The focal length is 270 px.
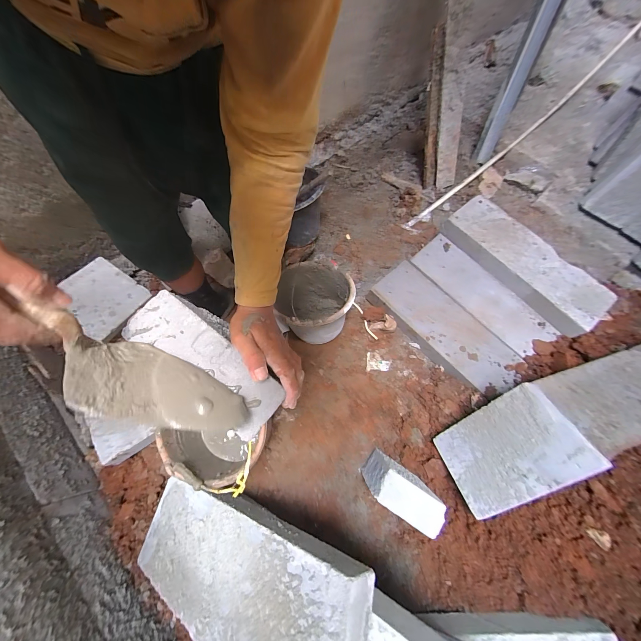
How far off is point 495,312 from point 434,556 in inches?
30.77

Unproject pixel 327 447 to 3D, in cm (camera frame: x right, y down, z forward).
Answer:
(2.0, 37.5, 80.0)

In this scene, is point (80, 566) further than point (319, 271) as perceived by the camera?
No

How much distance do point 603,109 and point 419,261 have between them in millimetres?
1581

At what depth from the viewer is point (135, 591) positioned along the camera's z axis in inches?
25.49

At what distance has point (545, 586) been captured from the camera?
24.36 inches

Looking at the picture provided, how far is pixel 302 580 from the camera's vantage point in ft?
1.362

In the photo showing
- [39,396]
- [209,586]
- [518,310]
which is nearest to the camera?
[209,586]

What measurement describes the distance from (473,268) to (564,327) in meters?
0.358

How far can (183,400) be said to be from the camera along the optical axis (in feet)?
0.885

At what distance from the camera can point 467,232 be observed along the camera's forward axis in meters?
1.028

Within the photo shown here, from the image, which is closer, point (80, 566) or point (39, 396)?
point (80, 566)

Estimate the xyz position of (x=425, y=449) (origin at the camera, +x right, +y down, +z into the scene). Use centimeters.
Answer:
(31.2, 38.5, 80.7)

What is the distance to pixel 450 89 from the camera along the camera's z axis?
102.4 cm

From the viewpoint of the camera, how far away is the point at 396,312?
0.942 m

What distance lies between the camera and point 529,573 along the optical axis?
62.1 centimetres

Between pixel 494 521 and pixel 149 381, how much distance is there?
0.862 m

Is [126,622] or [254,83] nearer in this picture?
[254,83]

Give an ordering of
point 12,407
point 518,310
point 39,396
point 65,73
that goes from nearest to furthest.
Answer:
1. point 65,73
2. point 12,407
3. point 39,396
4. point 518,310

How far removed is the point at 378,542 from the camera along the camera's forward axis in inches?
29.27

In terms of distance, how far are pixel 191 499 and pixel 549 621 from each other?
88.7 centimetres

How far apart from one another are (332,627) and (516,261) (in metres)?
1.103

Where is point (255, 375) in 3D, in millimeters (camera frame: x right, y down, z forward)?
(-74, 63, 312)
